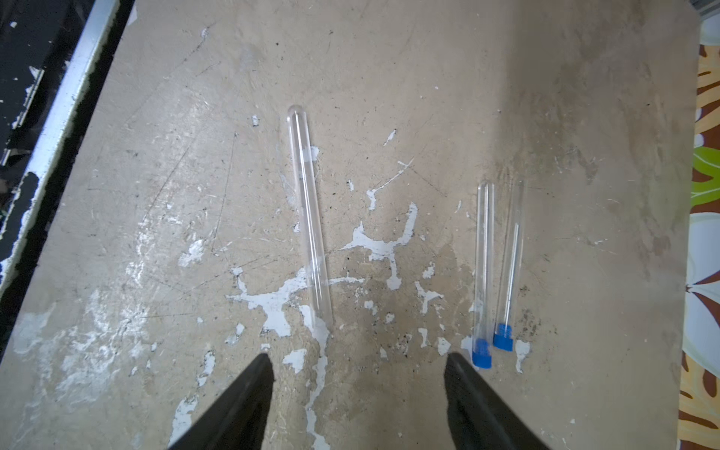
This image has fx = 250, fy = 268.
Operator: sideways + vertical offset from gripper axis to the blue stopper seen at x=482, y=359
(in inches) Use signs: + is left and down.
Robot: [-4.3, 4.4]
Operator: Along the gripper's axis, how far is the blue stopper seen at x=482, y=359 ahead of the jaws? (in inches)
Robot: 3.5
